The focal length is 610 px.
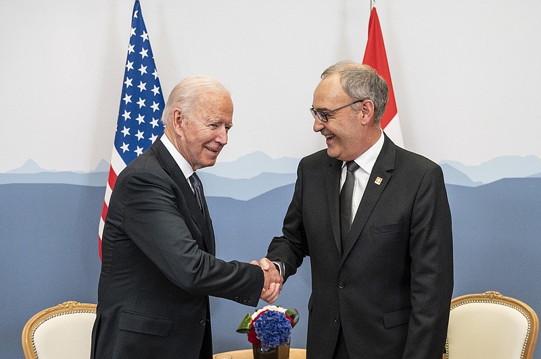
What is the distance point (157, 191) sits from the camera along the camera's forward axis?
210 cm

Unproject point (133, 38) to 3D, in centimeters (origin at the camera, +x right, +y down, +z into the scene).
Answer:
(-82, -84, 367)

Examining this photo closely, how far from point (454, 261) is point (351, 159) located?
1779 mm

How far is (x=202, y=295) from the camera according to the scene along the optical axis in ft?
7.30

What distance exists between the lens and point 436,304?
217cm

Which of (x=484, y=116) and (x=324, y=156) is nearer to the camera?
(x=324, y=156)

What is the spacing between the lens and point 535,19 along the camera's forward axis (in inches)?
148

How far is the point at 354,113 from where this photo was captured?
7.74 ft

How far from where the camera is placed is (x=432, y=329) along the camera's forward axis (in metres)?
2.16

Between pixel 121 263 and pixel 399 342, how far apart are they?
1037mm

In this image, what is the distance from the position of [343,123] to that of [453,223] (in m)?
1.80

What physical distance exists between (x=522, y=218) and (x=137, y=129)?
2.40m

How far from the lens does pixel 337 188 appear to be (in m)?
2.41

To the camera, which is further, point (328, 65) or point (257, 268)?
point (328, 65)

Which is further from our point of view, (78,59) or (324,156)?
(78,59)

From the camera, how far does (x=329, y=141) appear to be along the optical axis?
2.43 metres

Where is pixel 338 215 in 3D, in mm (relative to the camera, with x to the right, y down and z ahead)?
(258, 137, 2332)

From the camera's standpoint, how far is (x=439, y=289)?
218cm

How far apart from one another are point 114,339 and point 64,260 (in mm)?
1953

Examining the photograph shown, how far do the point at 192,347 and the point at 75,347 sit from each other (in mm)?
1419

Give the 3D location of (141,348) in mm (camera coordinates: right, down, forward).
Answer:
(-439, 578, 2096)
